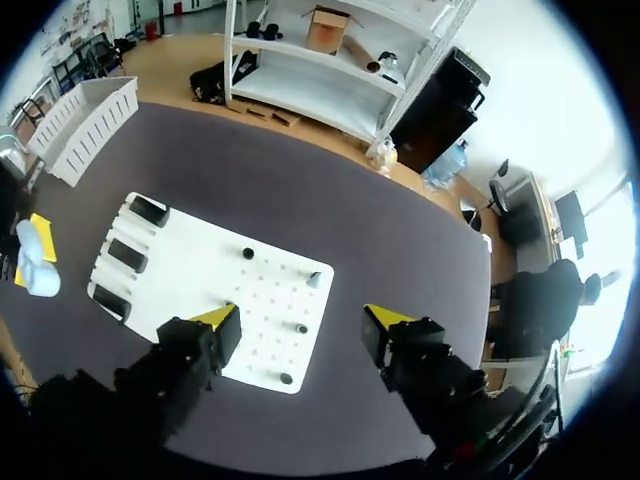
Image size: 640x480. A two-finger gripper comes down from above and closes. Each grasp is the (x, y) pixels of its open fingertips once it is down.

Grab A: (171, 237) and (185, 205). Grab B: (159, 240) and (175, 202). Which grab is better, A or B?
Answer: B

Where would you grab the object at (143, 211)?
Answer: [[145, 230], [160, 200]]

